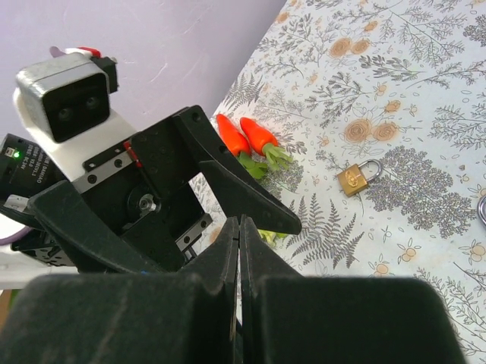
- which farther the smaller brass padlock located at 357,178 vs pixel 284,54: Pixel 284,54
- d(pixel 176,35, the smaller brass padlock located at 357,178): 50.4 centimetres
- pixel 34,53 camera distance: 53.9 centimetres
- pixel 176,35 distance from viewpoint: 64.8 centimetres
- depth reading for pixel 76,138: 19.4 centimetres
